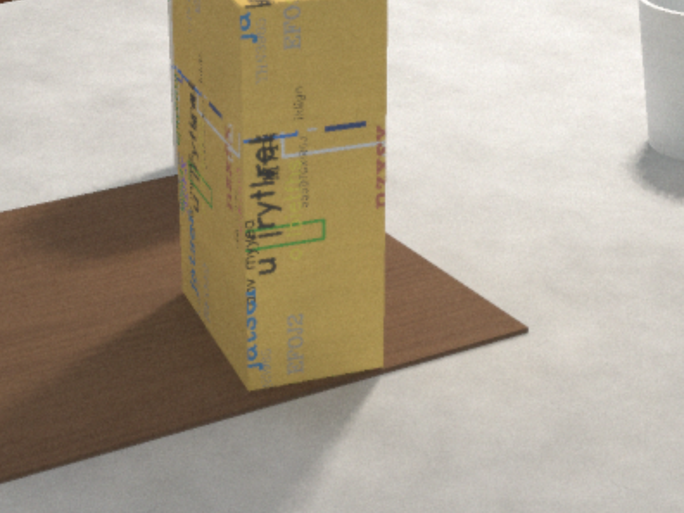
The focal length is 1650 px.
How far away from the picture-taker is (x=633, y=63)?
1115 mm

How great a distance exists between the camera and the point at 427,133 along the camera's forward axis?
994 millimetres

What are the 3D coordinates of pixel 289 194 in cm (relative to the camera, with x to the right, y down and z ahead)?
(-2.2, -2.5, 67.5)

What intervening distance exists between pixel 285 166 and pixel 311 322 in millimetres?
74

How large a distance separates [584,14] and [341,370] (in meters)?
0.576

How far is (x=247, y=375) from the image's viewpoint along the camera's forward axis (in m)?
0.703

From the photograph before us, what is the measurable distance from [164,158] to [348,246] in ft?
0.947

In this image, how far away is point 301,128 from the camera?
2.180ft

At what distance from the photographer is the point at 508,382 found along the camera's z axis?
2.367 feet

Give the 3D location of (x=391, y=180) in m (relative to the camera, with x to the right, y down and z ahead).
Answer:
(0.028, -0.043, 0.928)

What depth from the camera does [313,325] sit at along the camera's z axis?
2.311 ft

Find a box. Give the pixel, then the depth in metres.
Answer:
[282,154], 0.666 metres

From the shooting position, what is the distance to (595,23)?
1.197 m

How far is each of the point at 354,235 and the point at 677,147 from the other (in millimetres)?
325

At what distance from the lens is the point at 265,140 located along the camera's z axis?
661mm
